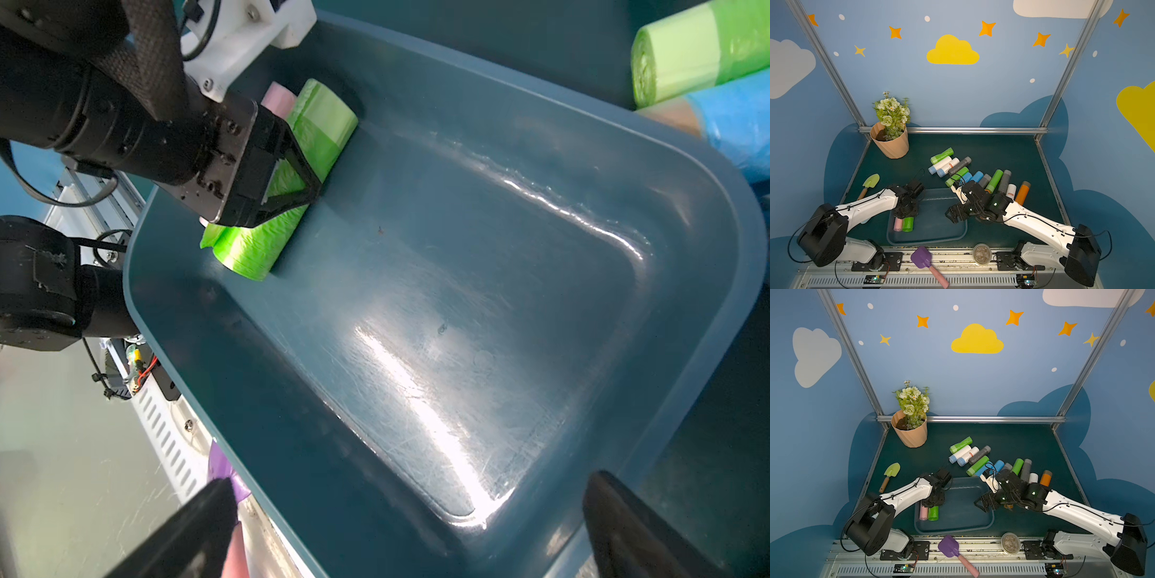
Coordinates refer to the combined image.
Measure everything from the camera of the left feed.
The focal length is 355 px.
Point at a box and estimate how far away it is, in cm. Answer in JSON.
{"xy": [744, 230], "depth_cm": 12.8}
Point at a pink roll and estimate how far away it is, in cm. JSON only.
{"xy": [279, 94], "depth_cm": 28.7}
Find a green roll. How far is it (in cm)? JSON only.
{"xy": [249, 247], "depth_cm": 26.7}
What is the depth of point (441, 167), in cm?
25.9
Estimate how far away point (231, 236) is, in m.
0.265
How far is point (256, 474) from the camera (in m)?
0.208
